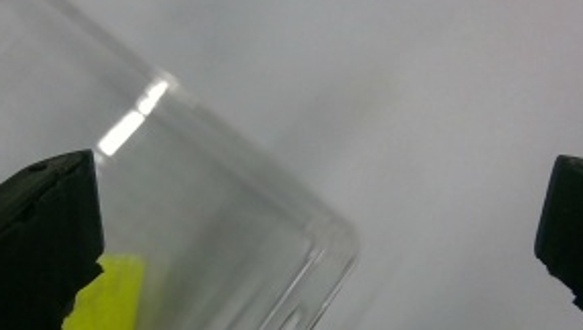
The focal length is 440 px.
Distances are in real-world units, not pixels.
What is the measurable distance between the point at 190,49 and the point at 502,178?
0.186m

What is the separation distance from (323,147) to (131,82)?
0.109 meters

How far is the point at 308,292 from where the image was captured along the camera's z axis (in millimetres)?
230

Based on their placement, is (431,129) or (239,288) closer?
(239,288)

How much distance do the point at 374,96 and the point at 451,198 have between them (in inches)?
2.74

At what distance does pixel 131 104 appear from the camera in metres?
0.233

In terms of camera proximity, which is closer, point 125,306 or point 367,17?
point 125,306

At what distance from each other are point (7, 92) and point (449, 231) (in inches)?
9.74

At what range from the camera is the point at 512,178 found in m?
0.248

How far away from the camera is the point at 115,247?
0.734 ft

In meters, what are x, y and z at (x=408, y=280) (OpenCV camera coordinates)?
(0.061, 0.060, 0.235)

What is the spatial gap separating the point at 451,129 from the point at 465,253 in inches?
2.67

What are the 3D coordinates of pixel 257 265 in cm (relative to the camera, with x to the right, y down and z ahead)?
(-1.8, 5.2, 22.9)

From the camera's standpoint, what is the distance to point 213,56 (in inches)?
9.48

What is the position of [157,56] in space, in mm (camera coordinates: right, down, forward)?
(-73, -60, 238)

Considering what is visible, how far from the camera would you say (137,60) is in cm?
23.7

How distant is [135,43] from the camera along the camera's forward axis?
237 mm

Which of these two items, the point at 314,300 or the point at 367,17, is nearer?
the point at 314,300

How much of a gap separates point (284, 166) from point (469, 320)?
127 mm

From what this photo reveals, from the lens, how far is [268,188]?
0.235m

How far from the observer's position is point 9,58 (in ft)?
0.756
